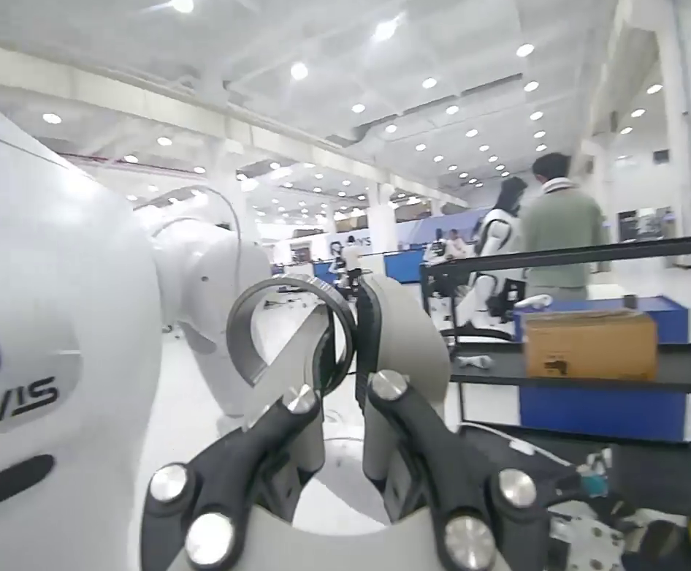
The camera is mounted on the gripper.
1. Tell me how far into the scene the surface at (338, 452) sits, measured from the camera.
442 millimeters
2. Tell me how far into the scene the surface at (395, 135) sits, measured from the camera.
6688 millimeters
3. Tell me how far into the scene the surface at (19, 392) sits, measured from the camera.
155 millimeters
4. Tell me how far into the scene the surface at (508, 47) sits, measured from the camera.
4925 millimeters
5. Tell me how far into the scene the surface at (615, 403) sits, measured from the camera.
1289 millimeters
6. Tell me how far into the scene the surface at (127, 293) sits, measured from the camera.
238 millimeters
